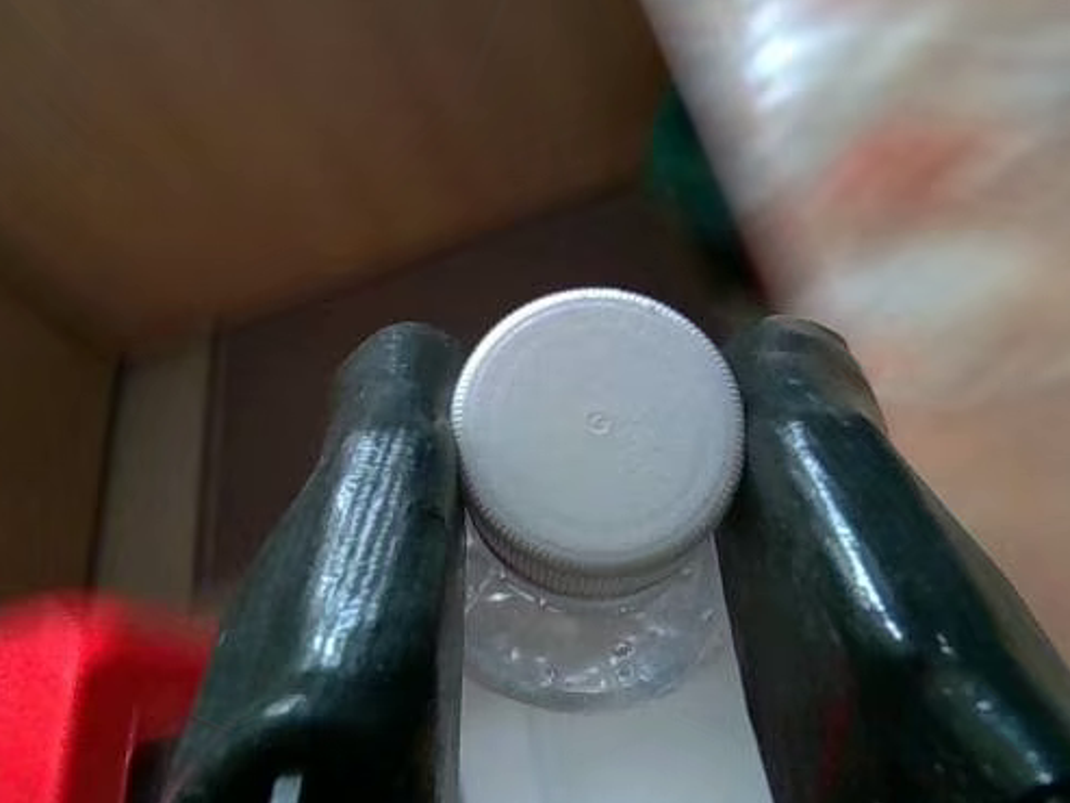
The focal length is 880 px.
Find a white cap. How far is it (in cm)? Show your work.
Position in the image: (597, 426)
Opposite edges: (572, 292), (631, 588)
Span in pixels = √((631 - 572)² + (588 - 292)²) = 302 px
True span ≈ 2.9 cm
Depth = focal length × true span / span in pixels = 880 × 2.9 / 302 = 8.5 cm
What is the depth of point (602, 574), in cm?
7.7
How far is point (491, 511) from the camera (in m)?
0.079
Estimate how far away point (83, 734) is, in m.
0.612
